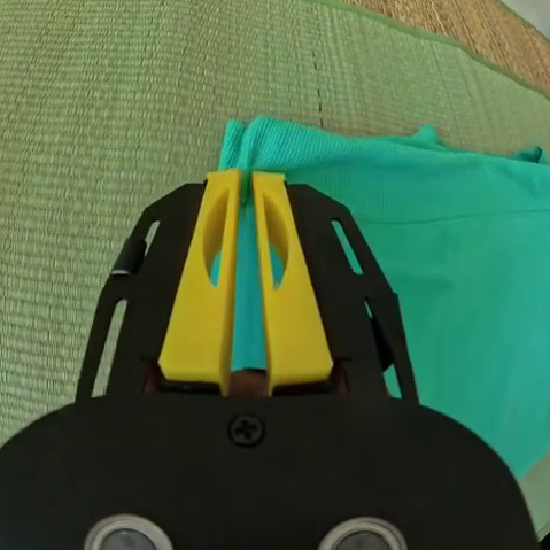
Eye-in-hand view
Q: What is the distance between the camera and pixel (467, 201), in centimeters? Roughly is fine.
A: 33
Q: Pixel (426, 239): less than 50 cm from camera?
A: yes
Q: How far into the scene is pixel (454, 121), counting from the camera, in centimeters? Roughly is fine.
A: 36
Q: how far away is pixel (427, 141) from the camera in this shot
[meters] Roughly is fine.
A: 0.31
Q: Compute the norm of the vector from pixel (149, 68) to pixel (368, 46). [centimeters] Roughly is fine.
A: 27
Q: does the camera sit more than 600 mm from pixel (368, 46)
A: no
